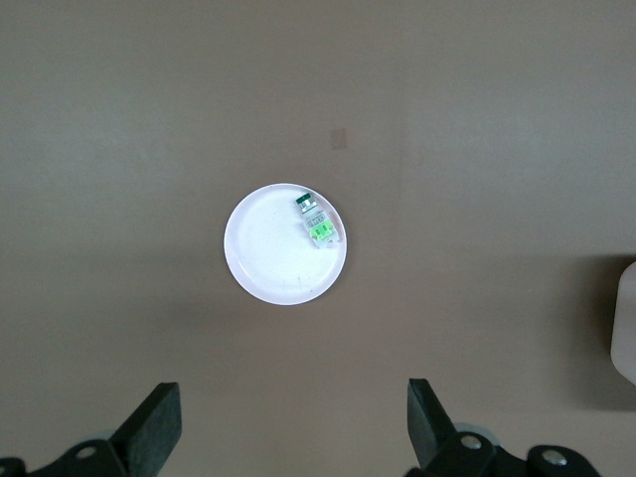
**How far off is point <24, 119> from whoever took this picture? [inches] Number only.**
22.7

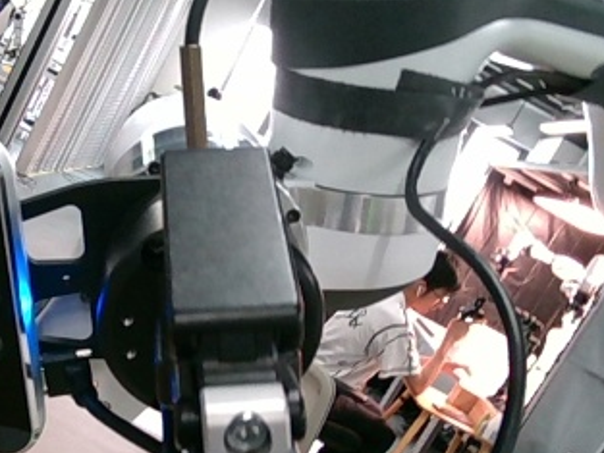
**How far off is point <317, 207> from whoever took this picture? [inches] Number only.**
14.4

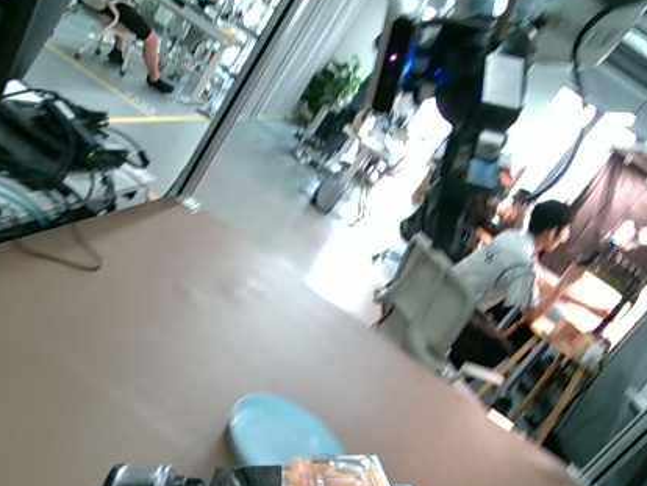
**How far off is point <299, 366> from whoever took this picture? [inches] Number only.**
41.3

